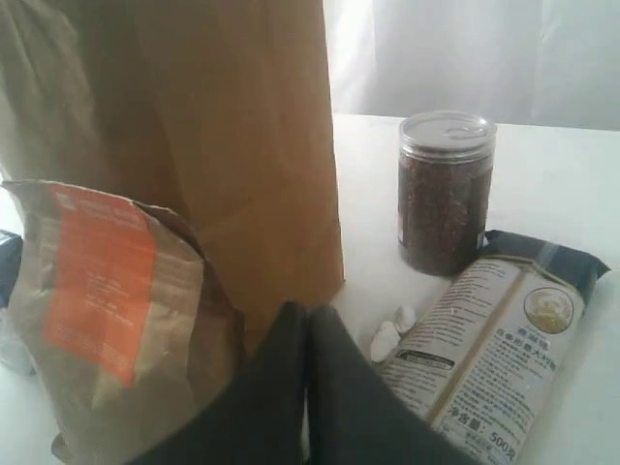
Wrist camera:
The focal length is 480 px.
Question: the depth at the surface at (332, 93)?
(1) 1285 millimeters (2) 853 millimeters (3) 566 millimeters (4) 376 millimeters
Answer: 2

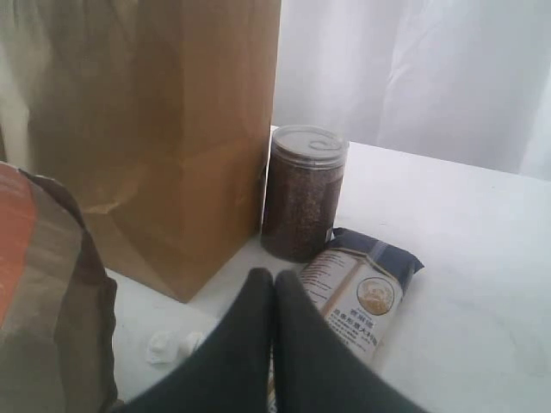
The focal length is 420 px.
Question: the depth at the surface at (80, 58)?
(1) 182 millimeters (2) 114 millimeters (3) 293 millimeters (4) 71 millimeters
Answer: 3

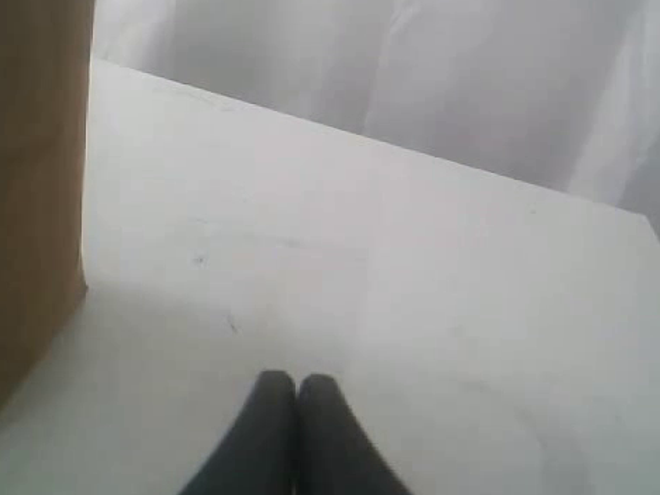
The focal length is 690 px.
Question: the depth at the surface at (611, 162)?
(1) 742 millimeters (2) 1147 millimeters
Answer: 1

